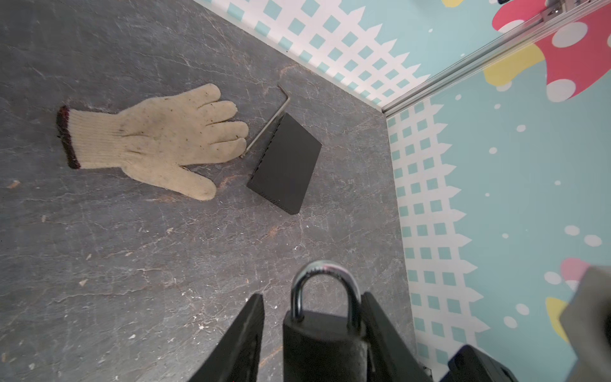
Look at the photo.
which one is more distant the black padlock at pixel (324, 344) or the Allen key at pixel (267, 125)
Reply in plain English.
The Allen key is deeper.
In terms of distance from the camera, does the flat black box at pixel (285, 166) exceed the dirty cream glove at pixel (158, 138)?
Yes.
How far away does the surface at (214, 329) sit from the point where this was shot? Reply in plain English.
The surface at (214, 329) sits about 289 millimeters away.
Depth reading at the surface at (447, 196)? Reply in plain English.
The surface at (447, 196) sits about 589 millimeters away.
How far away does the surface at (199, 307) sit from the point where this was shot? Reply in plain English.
The depth is 284 millimeters.
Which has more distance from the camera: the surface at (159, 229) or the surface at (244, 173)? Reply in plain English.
My answer is the surface at (244, 173).
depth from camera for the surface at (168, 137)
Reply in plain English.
299 millimeters or so.
